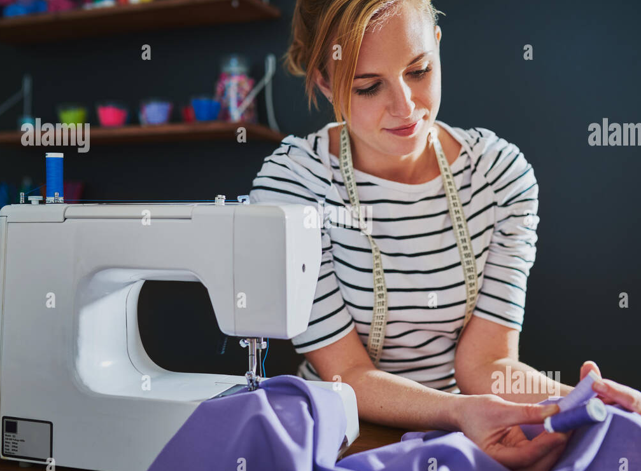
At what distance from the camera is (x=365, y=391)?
1.11 metres

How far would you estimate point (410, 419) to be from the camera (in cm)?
103

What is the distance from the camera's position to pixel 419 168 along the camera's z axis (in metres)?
1.43

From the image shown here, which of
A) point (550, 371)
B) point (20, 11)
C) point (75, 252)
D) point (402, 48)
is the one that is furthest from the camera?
point (20, 11)

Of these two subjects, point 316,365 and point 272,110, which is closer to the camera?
point 316,365

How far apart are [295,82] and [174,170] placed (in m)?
0.69

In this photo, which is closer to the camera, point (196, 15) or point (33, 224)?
point (33, 224)

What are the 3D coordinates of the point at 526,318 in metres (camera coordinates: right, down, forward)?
(0.76, 0.30, 2.31)

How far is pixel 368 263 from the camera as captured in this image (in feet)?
4.46

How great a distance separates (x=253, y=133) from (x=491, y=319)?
1.49 m

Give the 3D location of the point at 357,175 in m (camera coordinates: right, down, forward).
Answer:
(0.08, -0.13, 1.41)

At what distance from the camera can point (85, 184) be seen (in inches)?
120

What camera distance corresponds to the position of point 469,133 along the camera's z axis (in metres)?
1.45

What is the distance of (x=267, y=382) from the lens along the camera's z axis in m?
0.93

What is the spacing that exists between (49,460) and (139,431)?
0.51 feet

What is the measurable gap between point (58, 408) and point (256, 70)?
6.50ft

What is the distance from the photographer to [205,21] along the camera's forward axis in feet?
8.92

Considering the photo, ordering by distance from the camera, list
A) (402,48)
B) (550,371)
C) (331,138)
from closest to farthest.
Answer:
1. (402,48)
2. (331,138)
3. (550,371)

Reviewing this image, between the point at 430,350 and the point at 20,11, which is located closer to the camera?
the point at 430,350

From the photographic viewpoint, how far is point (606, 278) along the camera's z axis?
7.31 feet

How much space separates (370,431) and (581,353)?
1.47 m

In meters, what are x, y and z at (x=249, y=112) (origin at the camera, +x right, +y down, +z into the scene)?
(-0.29, -0.51, 2.66)

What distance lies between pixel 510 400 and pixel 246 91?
1.89 meters
